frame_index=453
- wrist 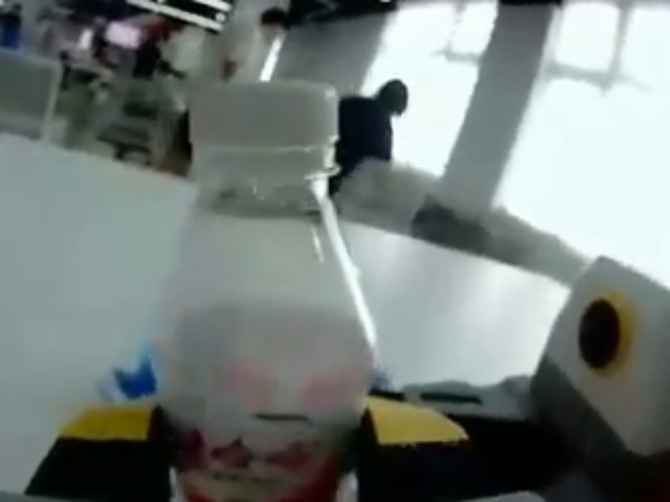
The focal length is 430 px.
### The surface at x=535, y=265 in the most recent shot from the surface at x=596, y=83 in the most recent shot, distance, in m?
1.25 m

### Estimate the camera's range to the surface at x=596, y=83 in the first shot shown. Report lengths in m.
2.27 m

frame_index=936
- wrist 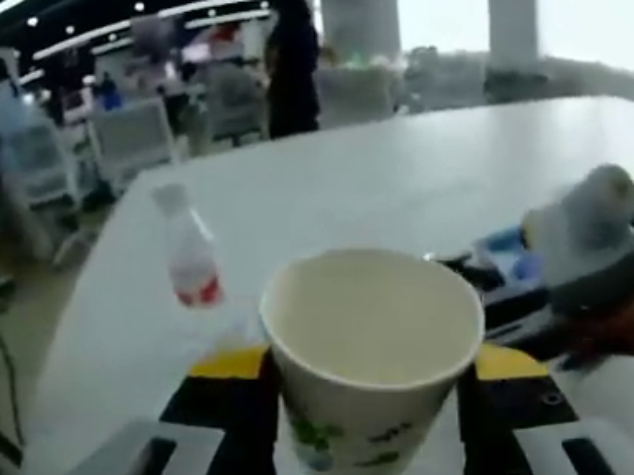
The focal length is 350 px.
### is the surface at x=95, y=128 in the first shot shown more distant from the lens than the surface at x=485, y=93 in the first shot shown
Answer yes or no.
No

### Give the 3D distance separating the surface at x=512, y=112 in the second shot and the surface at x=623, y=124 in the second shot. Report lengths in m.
0.45 m

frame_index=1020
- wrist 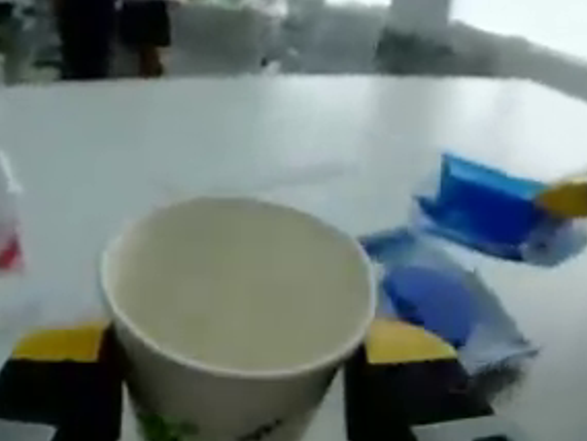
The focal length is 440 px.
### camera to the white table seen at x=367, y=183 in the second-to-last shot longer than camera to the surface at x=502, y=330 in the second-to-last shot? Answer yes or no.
Yes

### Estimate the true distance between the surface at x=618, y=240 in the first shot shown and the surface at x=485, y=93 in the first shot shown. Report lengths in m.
1.63 m

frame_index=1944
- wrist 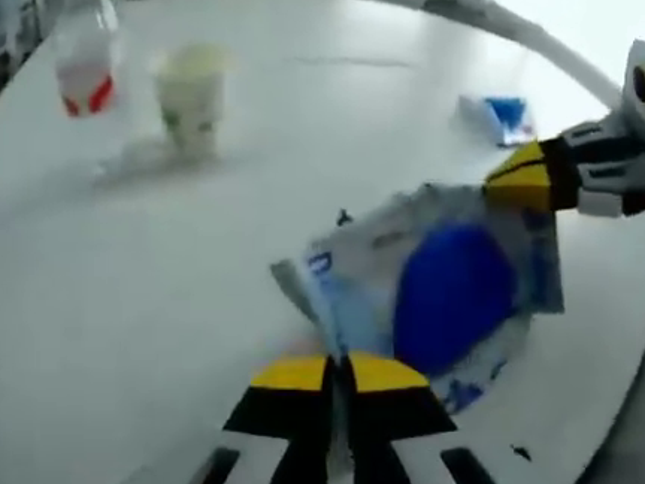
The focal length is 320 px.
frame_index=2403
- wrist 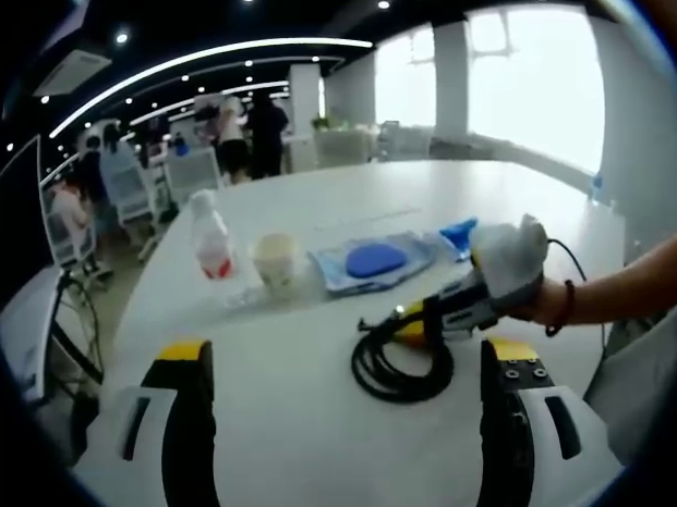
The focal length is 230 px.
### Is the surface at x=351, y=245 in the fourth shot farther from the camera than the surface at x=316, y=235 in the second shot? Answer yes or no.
No

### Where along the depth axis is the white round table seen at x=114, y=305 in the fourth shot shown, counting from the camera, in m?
0.16 m

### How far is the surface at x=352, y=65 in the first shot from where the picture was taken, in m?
4.83 m

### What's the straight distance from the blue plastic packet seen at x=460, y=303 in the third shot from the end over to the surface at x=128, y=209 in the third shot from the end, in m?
0.37 m

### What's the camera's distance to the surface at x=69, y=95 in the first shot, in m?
2.53 m

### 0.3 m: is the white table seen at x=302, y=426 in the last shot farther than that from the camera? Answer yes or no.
No

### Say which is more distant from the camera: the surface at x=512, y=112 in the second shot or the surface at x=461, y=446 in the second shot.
The surface at x=512, y=112 in the second shot

